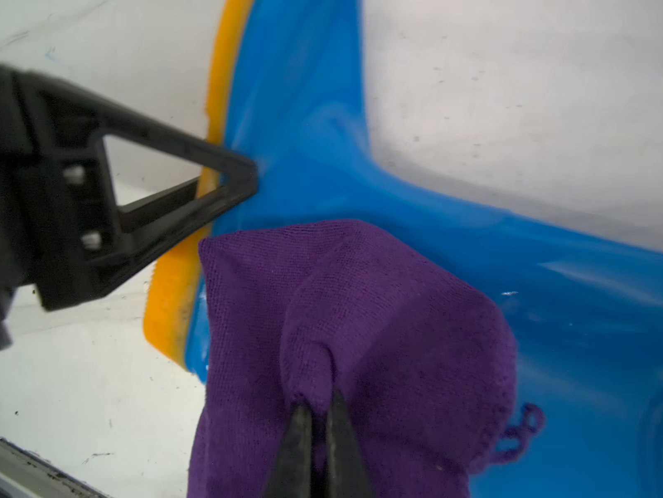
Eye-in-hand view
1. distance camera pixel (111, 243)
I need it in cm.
9.8
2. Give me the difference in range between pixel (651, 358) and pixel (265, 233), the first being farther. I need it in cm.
2.0
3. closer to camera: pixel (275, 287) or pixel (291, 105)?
pixel (275, 287)
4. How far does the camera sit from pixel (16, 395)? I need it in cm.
20.6
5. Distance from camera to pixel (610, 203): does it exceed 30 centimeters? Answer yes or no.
No
